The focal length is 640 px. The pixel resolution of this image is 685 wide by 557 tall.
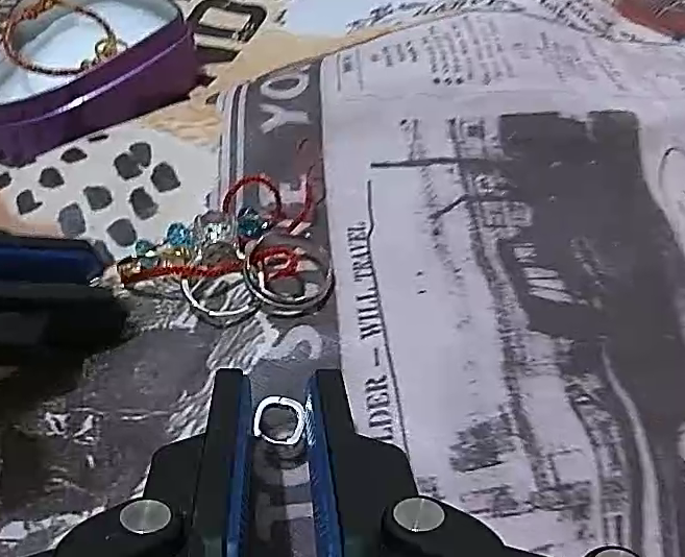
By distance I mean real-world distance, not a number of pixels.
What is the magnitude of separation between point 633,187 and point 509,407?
4.02 inches

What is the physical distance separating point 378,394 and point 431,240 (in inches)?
2.09

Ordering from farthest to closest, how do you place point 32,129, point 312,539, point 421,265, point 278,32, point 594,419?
point 278,32
point 32,129
point 421,265
point 594,419
point 312,539

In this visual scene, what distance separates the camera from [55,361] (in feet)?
0.48

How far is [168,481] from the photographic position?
89mm

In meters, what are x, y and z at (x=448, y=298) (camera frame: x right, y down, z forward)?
(0.027, 0.005, 0.162)

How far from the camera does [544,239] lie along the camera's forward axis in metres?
0.18

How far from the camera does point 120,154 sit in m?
0.19

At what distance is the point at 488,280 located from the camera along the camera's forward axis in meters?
0.17

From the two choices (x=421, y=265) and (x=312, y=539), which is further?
(x=421, y=265)

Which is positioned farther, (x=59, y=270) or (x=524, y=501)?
(x=59, y=270)

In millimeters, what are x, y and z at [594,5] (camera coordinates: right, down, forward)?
(117, -119, 257)

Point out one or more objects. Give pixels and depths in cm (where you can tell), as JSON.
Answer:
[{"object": "purple heart-shaped tin", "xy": [118, 86], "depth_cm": 23.7}, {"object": "cloth", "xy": [606, 177], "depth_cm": 20.0}, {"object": "silver ring", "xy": [276, 417]}]

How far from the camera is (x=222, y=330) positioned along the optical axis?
155mm

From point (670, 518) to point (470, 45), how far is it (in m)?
0.17

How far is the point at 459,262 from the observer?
173mm

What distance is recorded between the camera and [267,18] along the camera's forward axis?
286 millimetres

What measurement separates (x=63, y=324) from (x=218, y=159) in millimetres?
74
